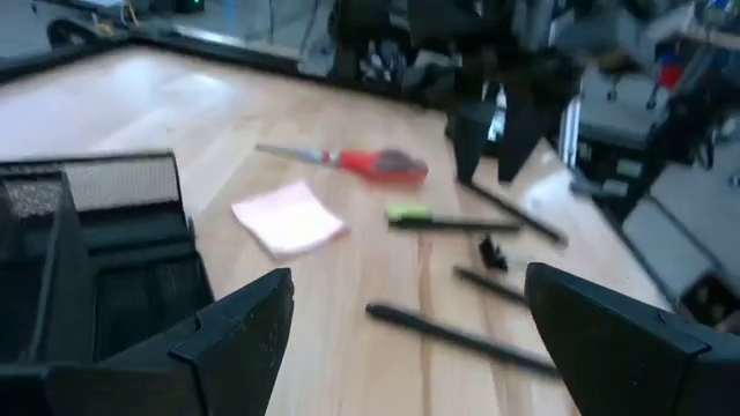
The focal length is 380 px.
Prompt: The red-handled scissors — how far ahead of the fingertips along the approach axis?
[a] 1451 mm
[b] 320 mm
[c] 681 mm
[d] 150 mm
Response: [b] 320 mm

